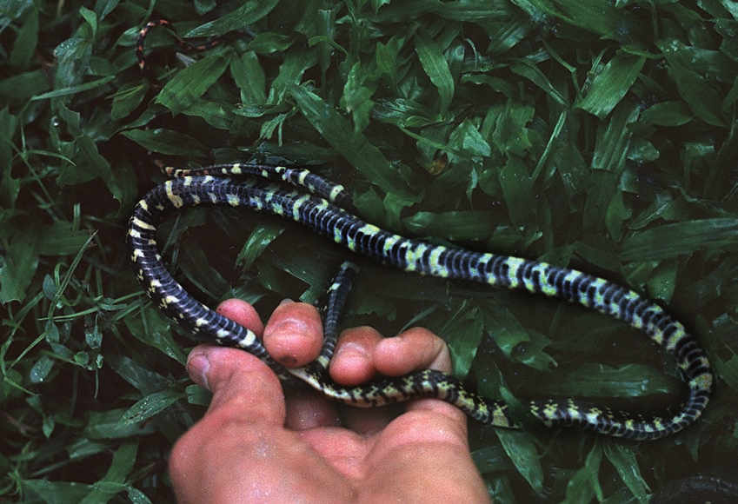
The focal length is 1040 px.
What's the range from the camera to the snake body coil @ (402, 255)?
Answer: 23.1 inches
What's the minimum gripper opening that fits around the green leaf @ (349, 142)?
Answer: 0.6 inches
Between the green leaf @ (349, 142) and the snake body coil @ (402, 255), how far is it?
Answer: 2.8 inches
Please tell me the depth of the green leaf @ (349, 142) as seen from the camera.
Answer: 23.0 inches
How much length does the green leaf @ (349, 142) have?
Answer: 3.5 inches
